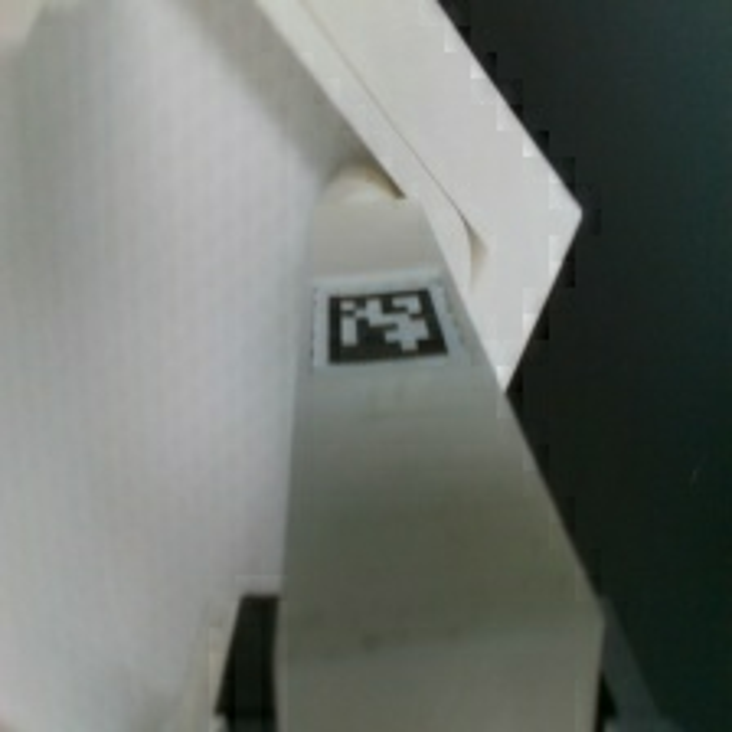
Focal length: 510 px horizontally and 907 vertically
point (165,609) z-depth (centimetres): 19
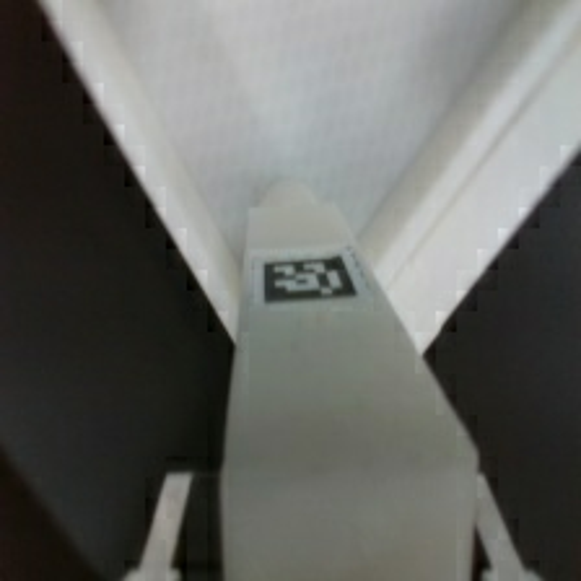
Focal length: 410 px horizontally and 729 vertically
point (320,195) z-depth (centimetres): 17
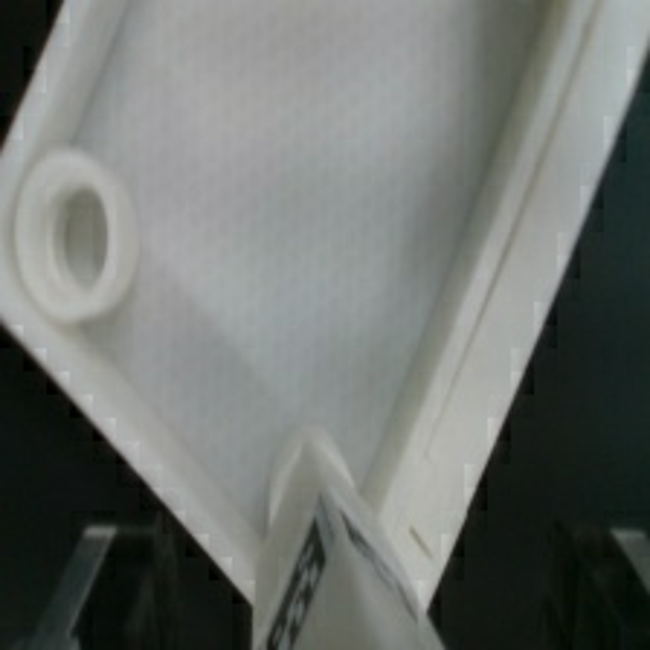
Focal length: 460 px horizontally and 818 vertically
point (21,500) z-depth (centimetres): 18
